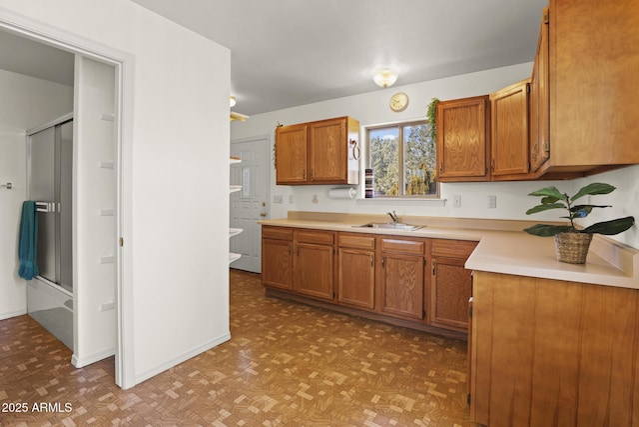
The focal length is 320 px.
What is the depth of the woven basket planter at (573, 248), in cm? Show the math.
Endpoints: (554, 241), (591, 241)
Real size ≈ 17.5 cm
Size in pixels = 591 − 554 = 37 px
Depth = focal length × real size / size in pixels = 320 × 17.5 / 37 = 151.4 cm
